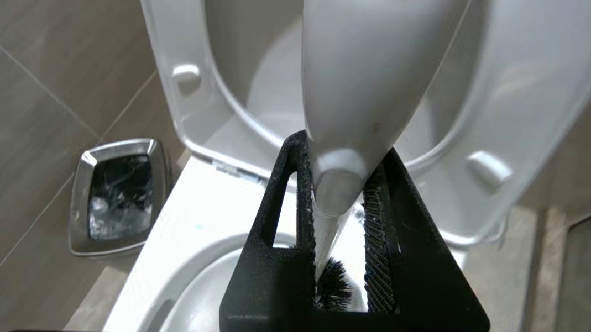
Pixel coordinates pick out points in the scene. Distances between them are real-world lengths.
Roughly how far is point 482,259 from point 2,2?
3.360 feet

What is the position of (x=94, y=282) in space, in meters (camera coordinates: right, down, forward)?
(-0.491, 0.286, 0.884)

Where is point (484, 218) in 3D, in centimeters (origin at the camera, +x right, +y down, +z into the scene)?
(19.5, 5.4, 36.3)

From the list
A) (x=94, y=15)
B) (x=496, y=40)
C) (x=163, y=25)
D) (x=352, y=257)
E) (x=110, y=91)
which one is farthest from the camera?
(x=110, y=91)

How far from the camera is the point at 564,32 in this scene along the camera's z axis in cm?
20.2

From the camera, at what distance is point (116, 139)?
2.581 feet

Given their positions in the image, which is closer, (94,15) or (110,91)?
(94,15)

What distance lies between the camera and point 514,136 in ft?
0.892

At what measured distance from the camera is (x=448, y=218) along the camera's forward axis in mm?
388

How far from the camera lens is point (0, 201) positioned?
601mm

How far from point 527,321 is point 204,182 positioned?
735 millimetres

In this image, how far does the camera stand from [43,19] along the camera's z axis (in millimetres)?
558

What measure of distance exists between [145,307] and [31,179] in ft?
1.215

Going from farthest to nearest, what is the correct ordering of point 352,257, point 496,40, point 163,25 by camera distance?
1. point 352,257
2. point 163,25
3. point 496,40

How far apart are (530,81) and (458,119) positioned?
56 millimetres

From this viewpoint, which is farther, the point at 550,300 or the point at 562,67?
the point at 550,300

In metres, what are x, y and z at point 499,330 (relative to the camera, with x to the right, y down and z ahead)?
(0.447, 0.359, 0.769)

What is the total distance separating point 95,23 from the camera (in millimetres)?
637

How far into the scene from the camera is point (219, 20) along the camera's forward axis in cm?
30.8

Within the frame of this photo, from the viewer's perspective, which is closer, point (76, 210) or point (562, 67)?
point (562, 67)

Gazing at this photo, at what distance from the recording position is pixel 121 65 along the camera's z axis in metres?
0.724

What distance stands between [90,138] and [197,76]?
471 mm

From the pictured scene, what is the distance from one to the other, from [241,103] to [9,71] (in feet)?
1.357
